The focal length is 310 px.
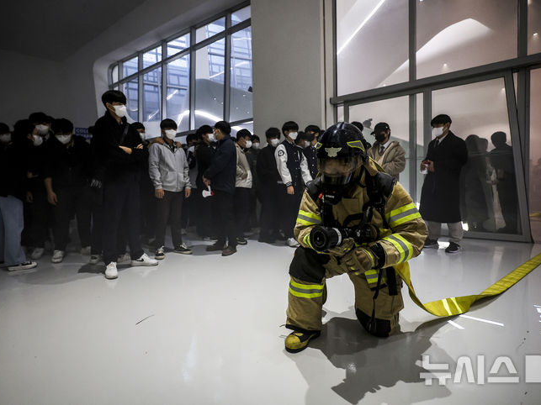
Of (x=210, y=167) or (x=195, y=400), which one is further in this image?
(x=210, y=167)

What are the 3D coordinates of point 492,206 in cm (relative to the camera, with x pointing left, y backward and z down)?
(-305, -428, 5)

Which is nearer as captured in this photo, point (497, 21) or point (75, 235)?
point (497, 21)

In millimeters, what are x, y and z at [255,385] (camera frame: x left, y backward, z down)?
(65, -1285, 771)

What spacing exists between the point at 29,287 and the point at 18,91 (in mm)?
11874

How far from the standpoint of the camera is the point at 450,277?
2.75 m

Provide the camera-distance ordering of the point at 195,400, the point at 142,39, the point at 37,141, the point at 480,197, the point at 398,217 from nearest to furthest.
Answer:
the point at 195,400 < the point at 398,217 < the point at 37,141 < the point at 480,197 < the point at 142,39

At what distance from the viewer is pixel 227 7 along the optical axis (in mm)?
7138

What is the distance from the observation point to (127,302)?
7.22 ft

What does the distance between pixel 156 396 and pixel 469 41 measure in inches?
217

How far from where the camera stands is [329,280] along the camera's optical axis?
9.11 ft

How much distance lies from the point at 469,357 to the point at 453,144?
2.94 meters

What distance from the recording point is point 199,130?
4309mm

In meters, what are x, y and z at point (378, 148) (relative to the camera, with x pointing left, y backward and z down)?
(-1.48, -4.26, -0.75)

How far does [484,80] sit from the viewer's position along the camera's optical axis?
169 inches

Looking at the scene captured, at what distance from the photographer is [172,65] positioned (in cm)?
900

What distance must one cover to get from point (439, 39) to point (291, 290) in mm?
4816

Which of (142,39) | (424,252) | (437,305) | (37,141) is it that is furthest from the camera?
(142,39)

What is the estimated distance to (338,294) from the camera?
7.82ft

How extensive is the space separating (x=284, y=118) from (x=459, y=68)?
9.26 feet

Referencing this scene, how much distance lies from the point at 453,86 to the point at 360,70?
5.10ft

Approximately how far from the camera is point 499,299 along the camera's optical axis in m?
2.21

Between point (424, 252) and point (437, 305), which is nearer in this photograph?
point (437, 305)
